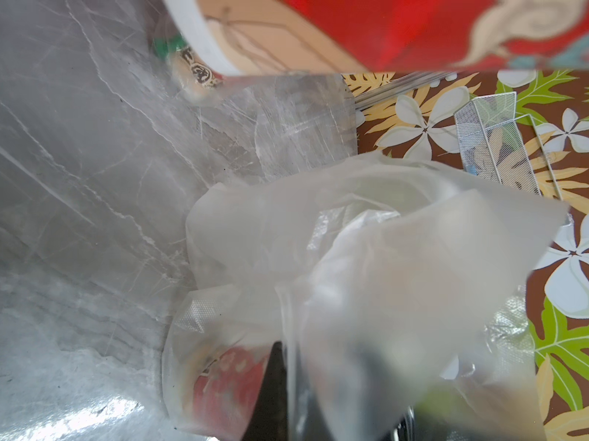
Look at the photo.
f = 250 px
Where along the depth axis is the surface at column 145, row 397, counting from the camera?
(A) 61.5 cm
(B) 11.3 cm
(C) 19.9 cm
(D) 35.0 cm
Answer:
C
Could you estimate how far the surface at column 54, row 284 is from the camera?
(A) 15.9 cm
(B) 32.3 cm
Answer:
A
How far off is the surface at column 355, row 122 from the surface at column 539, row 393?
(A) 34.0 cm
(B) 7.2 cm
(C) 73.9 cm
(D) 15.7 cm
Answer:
C
